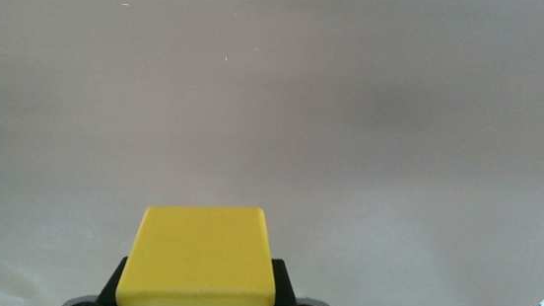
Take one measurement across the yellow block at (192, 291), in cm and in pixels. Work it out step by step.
Physical size ≈ 4.8 cm
Edge pixels: (116, 291), (275, 291)
Size in pixels = 275 − 116 = 159 px
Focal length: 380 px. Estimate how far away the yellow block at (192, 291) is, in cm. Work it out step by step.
Distance = focal length × physical size ÷ size in pixels = 380 × 4.8 ÷ 159 = 11.5 cm
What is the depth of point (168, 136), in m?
0.52
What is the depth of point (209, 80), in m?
0.47
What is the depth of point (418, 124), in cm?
52.5
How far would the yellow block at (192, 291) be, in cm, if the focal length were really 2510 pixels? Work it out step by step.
Distance = focal length × physical size ÷ size in pixels = 2510 × 4.8 ÷ 159 = 75.8 cm
